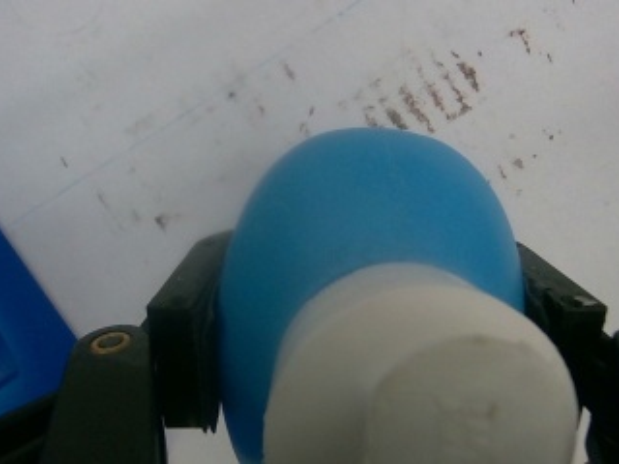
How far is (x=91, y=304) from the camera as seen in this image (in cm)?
22.9

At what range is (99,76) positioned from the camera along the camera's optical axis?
0.21m

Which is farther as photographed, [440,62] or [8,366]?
[440,62]

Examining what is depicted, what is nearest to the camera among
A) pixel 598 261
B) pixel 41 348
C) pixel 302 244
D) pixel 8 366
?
pixel 302 244

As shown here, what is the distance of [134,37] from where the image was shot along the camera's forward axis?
212 millimetres

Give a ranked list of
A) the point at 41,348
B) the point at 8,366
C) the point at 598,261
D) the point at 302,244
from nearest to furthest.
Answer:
the point at 302,244 → the point at 8,366 → the point at 41,348 → the point at 598,261

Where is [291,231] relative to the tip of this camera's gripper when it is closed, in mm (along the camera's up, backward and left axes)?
(8, 33, 14)

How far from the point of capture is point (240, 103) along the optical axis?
218 millimetres

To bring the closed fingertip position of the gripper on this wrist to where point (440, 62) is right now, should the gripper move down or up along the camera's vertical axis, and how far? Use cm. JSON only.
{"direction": "up", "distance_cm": 9.7}

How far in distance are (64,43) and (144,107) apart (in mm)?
49

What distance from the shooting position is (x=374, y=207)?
8.0cm

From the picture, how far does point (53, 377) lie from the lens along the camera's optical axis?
0.657 ft

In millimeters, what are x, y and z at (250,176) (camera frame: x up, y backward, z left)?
(29, -223, 31)

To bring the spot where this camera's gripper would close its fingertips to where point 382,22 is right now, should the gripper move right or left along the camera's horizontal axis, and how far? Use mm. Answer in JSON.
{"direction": "right", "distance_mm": 27}

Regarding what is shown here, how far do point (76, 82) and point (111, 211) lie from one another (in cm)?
6.8

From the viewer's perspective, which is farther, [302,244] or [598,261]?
[598,261]

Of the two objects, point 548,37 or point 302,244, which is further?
point 548,37

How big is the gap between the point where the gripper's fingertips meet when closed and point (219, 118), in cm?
13.7

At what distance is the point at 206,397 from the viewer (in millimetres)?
78

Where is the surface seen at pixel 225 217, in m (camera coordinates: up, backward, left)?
(0.008, -0.226, 0.045)

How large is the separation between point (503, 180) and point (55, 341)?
25.1 centimetres

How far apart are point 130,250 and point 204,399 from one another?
168 mm

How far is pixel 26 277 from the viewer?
0.716ft

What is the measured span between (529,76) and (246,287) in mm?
213

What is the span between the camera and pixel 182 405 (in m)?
0.08

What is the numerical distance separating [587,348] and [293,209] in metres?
0.06

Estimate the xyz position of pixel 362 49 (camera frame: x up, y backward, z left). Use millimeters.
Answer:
(95, -217, -28)
